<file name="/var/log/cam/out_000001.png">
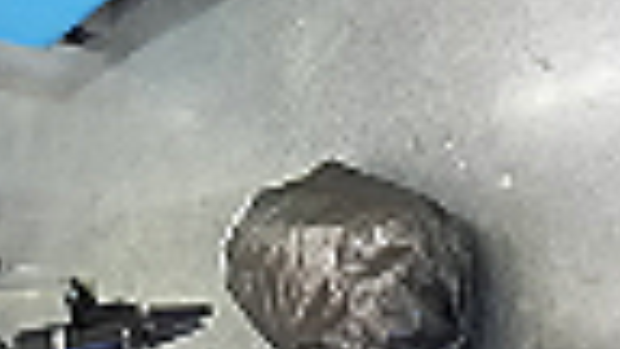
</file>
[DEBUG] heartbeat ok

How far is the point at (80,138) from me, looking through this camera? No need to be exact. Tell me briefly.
The depth is 73 inches.
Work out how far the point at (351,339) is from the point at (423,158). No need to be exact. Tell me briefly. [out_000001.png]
That's roughly 13 inches.
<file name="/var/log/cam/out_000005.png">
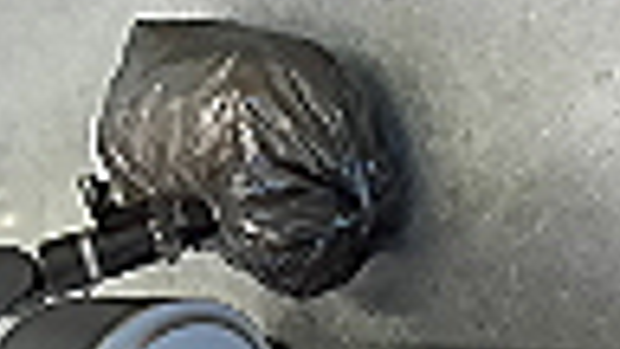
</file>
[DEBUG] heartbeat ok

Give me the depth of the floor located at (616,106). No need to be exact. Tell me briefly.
Maybe 17 inches.
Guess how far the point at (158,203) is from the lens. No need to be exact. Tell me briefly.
The depth is 23 inches.
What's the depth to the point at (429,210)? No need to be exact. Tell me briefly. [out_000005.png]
About 23 inches.
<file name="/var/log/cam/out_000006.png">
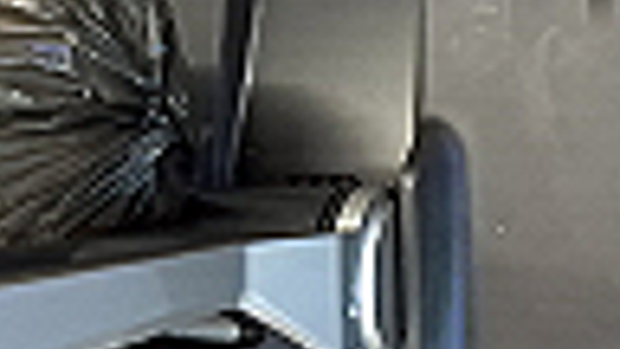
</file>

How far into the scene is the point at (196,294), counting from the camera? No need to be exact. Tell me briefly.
The depth is 10 inches.
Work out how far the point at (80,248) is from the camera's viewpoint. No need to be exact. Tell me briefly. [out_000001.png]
Looks like 68 inches.
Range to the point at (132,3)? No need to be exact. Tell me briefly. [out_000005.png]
Around 36 inches.
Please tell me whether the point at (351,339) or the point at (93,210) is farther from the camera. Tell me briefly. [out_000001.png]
My answer is the point at (93,210).
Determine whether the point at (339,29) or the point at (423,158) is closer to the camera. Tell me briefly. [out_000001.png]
The point at (423,158) is nearer.
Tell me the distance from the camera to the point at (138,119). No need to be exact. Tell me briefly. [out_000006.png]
14 inches from the camera.
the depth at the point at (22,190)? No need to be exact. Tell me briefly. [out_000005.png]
56 inches.
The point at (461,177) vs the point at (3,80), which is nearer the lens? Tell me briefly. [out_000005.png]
The point at (461,177), it seems.
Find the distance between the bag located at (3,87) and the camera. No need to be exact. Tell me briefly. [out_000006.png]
The camera is 13 inches from the bag located at (3,87).
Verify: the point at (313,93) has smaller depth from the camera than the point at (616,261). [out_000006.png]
Nope.
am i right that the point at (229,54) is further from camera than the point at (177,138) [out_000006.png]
Yep.
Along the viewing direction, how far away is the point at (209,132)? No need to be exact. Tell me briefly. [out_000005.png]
Close to 21 inches.
